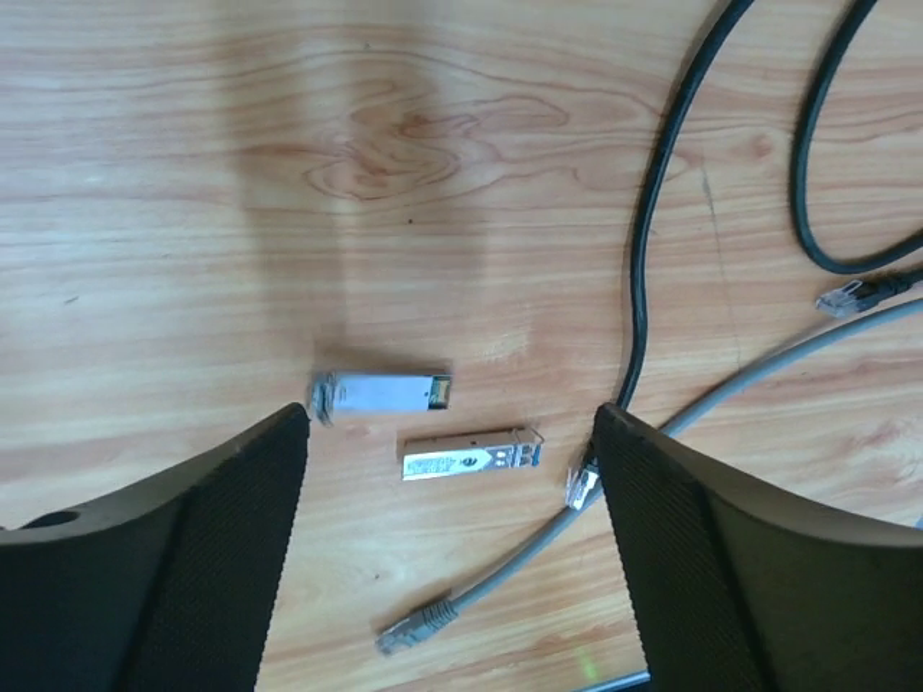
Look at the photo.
The left/right gap between the gripper fingers and the small silver transceiver module at column 434, row 457 measures 7 mm to the left.
Depth-wise, along the approach, the small silver transceiver module at column 434, row 457 lies in front of the fingers by 28 mm.
